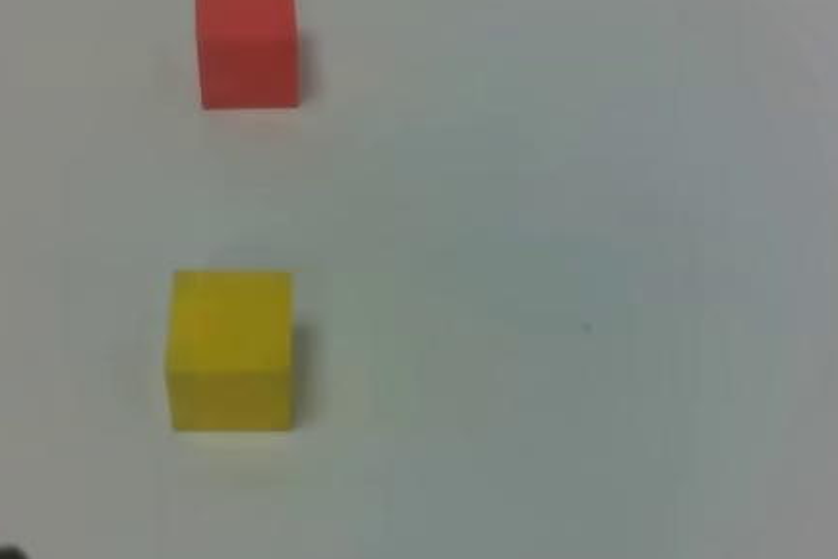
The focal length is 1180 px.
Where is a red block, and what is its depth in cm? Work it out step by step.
Location: (248, 35)
Endpoints: (196, 40), (299, 40)
Span in pixels = 299 - 196 = 103 px
Physical span: about 4.1 cm
Distance = focal length * physical span / span in pixels = 1180 * 4.1 / 103 = 47.0 cm
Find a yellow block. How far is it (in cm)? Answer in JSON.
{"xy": [233, 349], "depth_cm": 38.3}
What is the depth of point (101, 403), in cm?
41.1
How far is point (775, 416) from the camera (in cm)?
42.8
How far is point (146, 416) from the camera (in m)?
0.409
